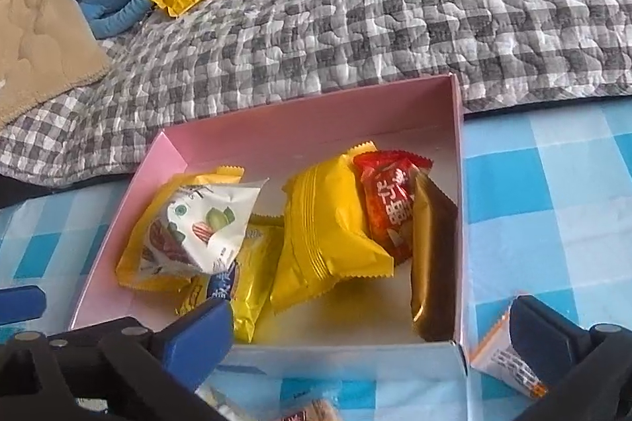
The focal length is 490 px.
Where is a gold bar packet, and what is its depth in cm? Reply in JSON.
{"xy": [432, 255], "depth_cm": 24.8}
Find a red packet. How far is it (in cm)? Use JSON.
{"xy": [389, 202], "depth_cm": 28.3}
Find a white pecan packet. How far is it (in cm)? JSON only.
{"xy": [204, 229], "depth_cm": 27.4}
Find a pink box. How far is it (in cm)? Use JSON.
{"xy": [310, 126], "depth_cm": 37.8}
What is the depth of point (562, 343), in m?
0.093
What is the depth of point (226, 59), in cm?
42.2
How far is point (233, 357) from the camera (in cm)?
24.3
